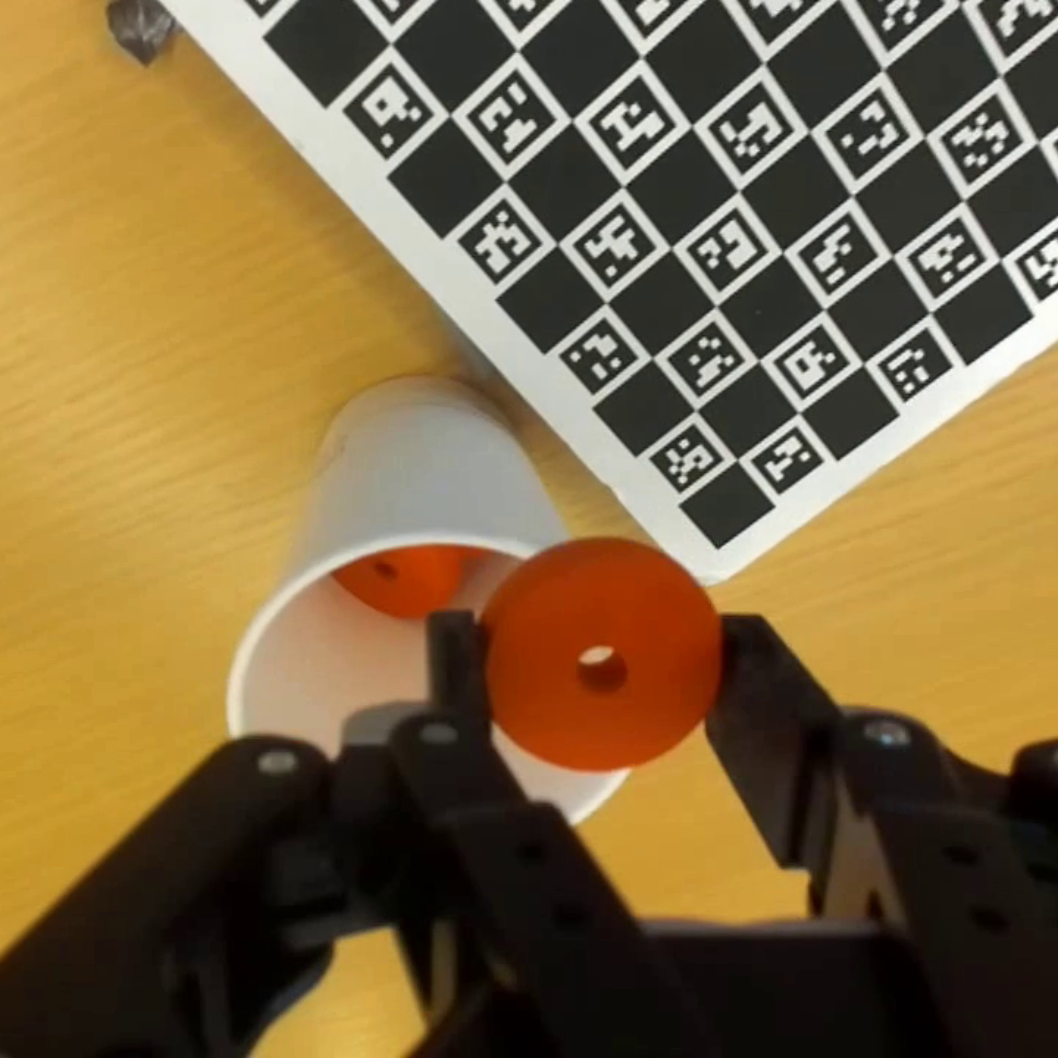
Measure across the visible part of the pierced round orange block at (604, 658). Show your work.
True size ~ 3.6 cm
Endpoints: (594, 537), (614, 769)
Size in pixels = sqrt((614 - 594)**2 + (769 - 537)**2) = 233 px
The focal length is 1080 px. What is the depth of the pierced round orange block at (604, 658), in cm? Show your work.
Distance = focal length * true size / size in pixels = 1080 * 3.6 / 233 = 16.7 cm
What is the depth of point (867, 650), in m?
0.354
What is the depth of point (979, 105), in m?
0.252
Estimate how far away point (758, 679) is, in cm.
14.7
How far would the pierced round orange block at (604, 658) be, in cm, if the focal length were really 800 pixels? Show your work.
Distance = focal length * true size / size in pixels = 800 * 3.6 / 233 = 12.4 cm
